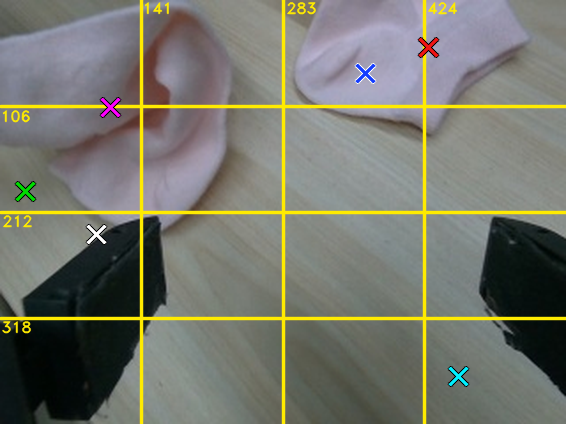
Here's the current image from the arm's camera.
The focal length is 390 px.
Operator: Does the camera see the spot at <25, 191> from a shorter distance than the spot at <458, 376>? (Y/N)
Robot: N.
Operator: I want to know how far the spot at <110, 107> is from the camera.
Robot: 0.139 meters.
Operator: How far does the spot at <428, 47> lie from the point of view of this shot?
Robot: 0.166 meters.
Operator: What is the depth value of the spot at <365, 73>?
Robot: 0.166 meters.
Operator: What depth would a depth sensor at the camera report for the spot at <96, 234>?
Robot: 0.157 meters.
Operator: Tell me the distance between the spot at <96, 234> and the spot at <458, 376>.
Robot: 0.143 meters.
